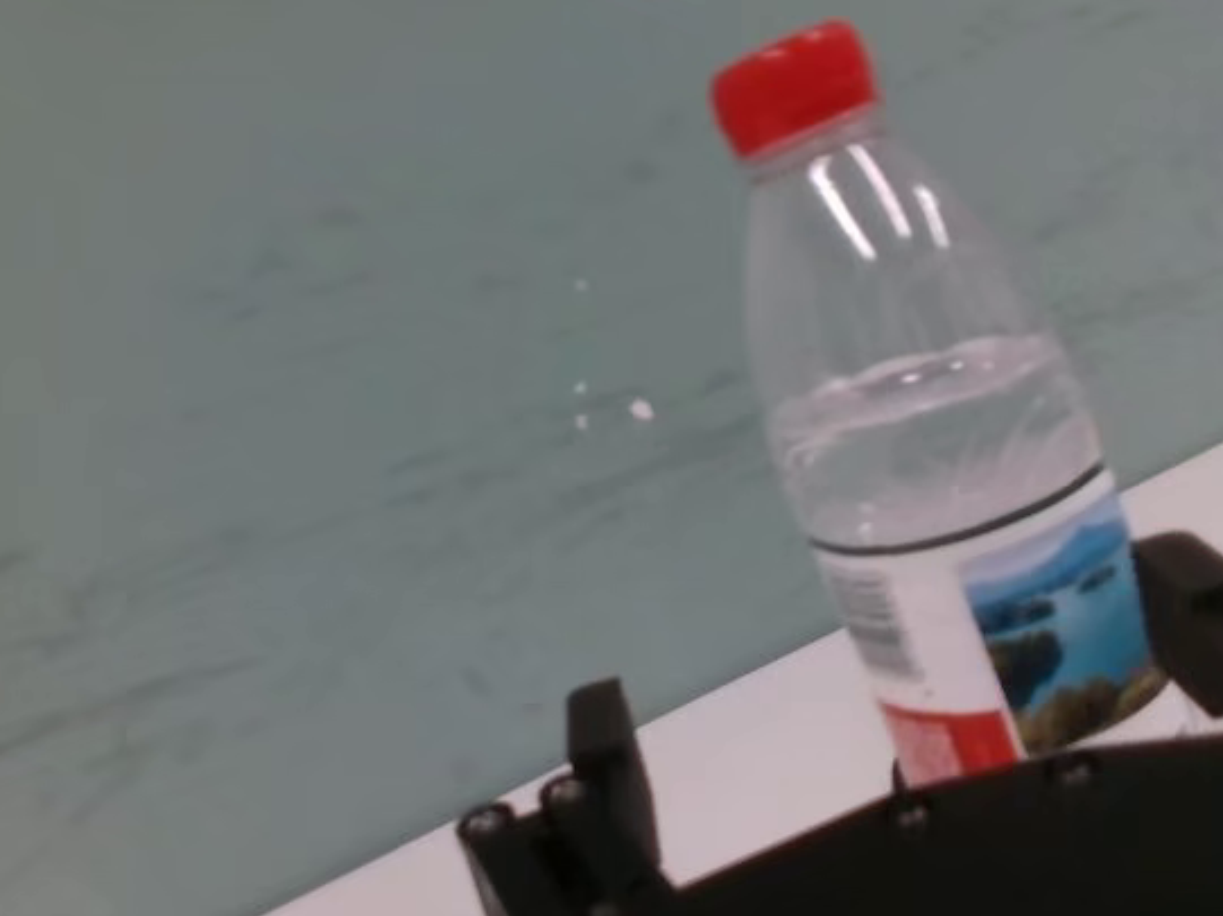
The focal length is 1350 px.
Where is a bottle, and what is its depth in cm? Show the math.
Pixel: (930, 424)
Edges: (773, 459), (1062, 354)
Span in the image = sqrt((1062 - 773)^2 + (459 - 354)^2) = 307 px
Actual span: about 6.1 cm
Distance from the camera = focal length * actual span / span in the image = 1350 * 6.1 / 307 = 26.8 cm
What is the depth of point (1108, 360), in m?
0.636
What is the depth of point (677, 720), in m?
0.560
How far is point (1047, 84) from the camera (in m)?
0.621
